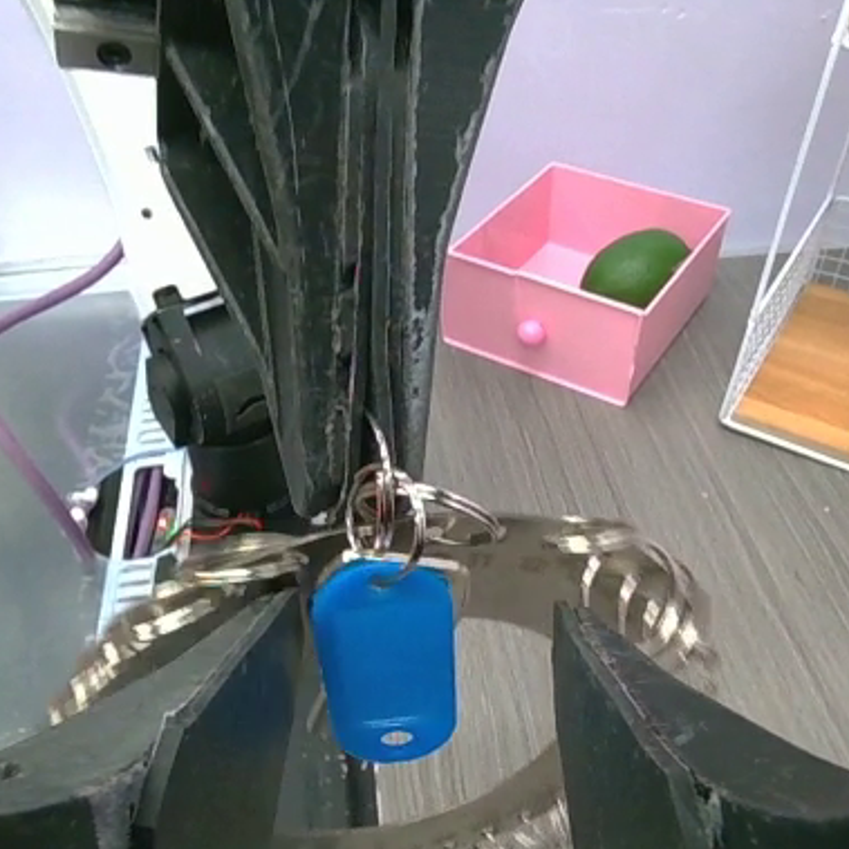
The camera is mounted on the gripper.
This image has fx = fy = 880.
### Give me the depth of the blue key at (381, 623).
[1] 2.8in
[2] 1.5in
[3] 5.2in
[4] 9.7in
[3]

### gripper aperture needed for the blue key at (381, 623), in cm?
2.1cm

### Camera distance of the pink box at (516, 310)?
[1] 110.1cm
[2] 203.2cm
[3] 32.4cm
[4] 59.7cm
[4]

